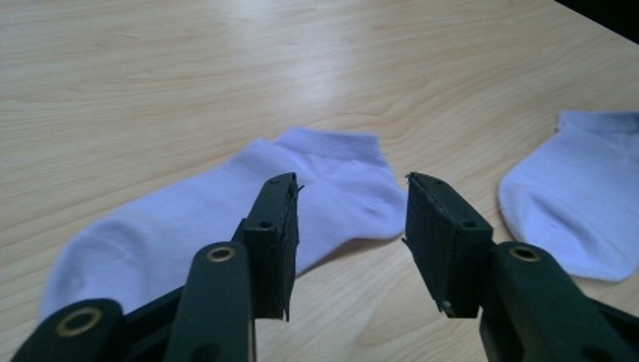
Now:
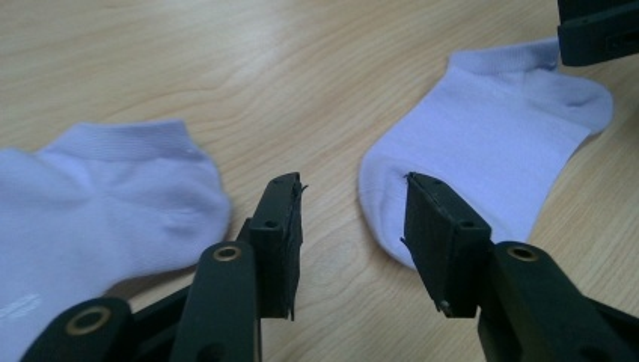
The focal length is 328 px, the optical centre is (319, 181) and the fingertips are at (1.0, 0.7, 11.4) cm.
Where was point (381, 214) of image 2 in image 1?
[524, 225]
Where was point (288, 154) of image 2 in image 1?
[441, 172]
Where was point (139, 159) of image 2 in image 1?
[343, 158]
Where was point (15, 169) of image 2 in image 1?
[265, 153]
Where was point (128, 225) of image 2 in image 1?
[343, 203]
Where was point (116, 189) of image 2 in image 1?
[329, 177]
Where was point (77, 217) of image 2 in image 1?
[307, 193]
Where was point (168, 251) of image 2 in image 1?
[370, 226]
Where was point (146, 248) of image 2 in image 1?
[357, 221]
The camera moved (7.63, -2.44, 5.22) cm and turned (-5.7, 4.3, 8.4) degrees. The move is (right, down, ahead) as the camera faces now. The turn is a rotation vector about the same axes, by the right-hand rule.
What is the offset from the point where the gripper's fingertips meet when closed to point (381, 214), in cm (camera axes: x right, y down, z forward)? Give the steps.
Match in image 1: (524, 225)
Lens distortion: small
Corrected for the turn = (524, 225) rotated by (5.7, -4.3, -8.4) degrees = (492, 164)
Shift in x = 492 − 381 = 111 px
Pixels from centre = 492 − 319 = 173 px
Depth = (focal length × move right − pixels from centre × move ahead) ÷ shift = (328 × 7.63 − 173 × 5.22) ÷ 111 = (2502.64 − 903.06) ÷ 111 = 1599.58 ÷ 111 = 14.4 cm
Right of the camera = (x − centre x) × depth ÷ focal length = (381 − 319) × 14.4 ÷ 328 = 2.7 cm
Down from the camera = (y − centre y) × depth ÷ focal length = (214 − 181) × 14.4 ÷ 328 = 1.4 cm
Offset = (right, down, depth) − fingertips = (2.7, 1.4, 14.4) − (1.0, 0.7, 11.4) = (1.7, 0.7, 3.0) cm
Between the fingers? no
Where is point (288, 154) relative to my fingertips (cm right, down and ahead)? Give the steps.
Match in image 1: (441, 172)
Lens distortion: small
Corrected for the turn = (441, 172) rotated by (5.7, -4.3, -8.4) degrees = (410, 124)
Shift in x = 410 − 288 = 122 px
Pixels from centre = 410 − 319 = 91 px
Depth = (focal length × move right − pixels from centre × move ahead) ÷ shift = (328 × 7.63 − 91 × 5.22) ÷ 122 = (2502.64 − 475.02) ÷ 122 = 2027.62 ÷ 122 = 16.6 cm
Right of the camera = (x − centre x) × depth ÷ focal length = (288 − 319) × 16.6 ÷ 328 = -1.6 cm
Down from the camera = (y − centre y) × depth ÷ focal length = (154 − 181) × 16.6 ÷ 328 = -1.4 cm
Offset = (right, down, depth) − fingertips = (-1.6, -1.4, 16.6) − (1.0, 0.7, 11.4) = (-2.6, -2.1, 5.2) cm
Between the fingers? no
